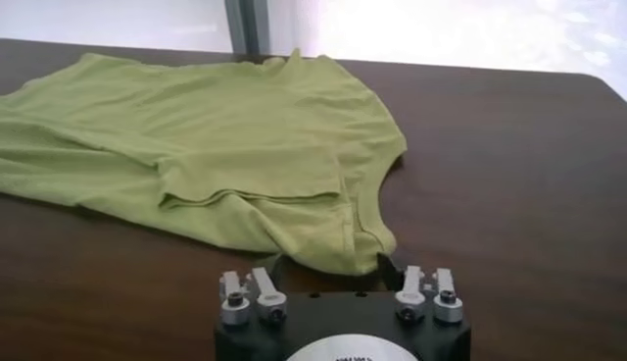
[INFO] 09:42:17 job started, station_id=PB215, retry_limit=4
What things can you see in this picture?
A yellow-green shirt, a dark brown table and part of a black and silver gripper are in view.
depth from camera for point (244, 88)
Tell me briefly.
Roughly 49.3cm.
camera to the shirt near (216, 147) distance pls
Answer in a sentence.
That's 37.4cm.
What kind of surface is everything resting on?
A dark brown, wood-like tabletop
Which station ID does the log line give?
PB215
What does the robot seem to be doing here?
Probably folding or handling clothing
